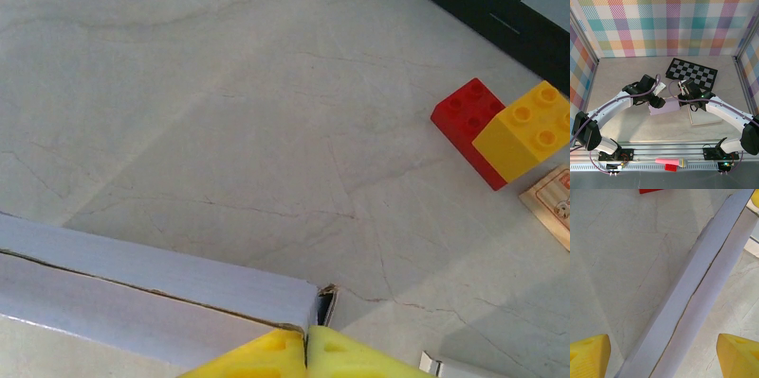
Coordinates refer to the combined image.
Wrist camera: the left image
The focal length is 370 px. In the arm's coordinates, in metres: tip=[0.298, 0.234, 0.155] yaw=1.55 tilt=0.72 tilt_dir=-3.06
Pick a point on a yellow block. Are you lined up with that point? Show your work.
Yellow block: at (531, 130)
Going straight down, the gripper lands at: (326, 321)
Error right in the picture: about 0.106 m
Error up in the picture: about 0.091 m
Picture right, in the arm's axes = (cos(yaw), sin(yaw)) = (cos(1.55), sin(1.55)) = (0.021, 1.000)
Picture up, in the arm's axes = (-sin(yaw), cos(yaw)) = (-1.000, 0.021)
Move = error right * picture right + error up * picture up = 0.106 * (0.021, 1.000) + 0.091 * (-1.000, 0.021) = (-0.089, 0.108) m
New position = tip + move = (0.298, 0.234) + (-0.089, 0.108) = (0.209, 0.342) m
Length of the move = sqrt((-0.089)^2 + 0.108^2) = 0.140 m
Lined up (within 0.02 m)? 0.140 >= 0.02, so no
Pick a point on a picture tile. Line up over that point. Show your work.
Picture tile: at (569, 216)
Going straight down, the gripper lands at: (326, 321)
Error right in the picture: about 0.142 m
Error up in the picture: about 0.057 m
Picture right, in the arm's axes = (cos(yaw), sin(yaw)) = (cos(1.55), sin(1.55)) = (0.021, 1.000)
Picture up, in the arm's axes = (-sin(yaw), cos(yaw)) = (-1.000, 0.021)
Move = error right * picture right + error up * picture up = 0.142 * (0.021, 1.000) + 0.057 * (-1.000, 0.021) = (-0.054, 0.143) m
New position = tip + move = (0.298, 0.234) + (-0.054, 0.143) = (0.244, 0.377) m
Length of the move = sqrt((-0.054)^2 + 0.143^2) = 0.153 m
Lined up already (within 0.02 m)? 0.153 >= 0.02, so no
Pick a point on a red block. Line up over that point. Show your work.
Red block: at (465, 119)
Going straight down, the gripper lands at: (326, 321)
Error right in the picture: about 0.089 m
Error up in the picture: about 0.117 m
Picture right, in the arm's axes = (cos(yaw), sin(yaw)) = (cos(1.55), sin(1.55)) = (0.021, 1.000)
Picture up, in the arm's axes = (-sin(yaw), cos(yaw)) = (-1.000, 0.021)
Move = error right * picture right + error up * picture up = 0.089 * (0.021, 1.000) + 0.117 * (-1.000, 0.021) = (-0.115, 0.091) m
New position = tip + move = (0.298, 0.234) + (-0.115, 0.091) = (0.183, 0.325) m
Length of the move = sqrt((-0.115)^2 + 0.091^2) = 0.147 m
Lined up already (within 0.02 m)? 0.147 >= 0.02, so no
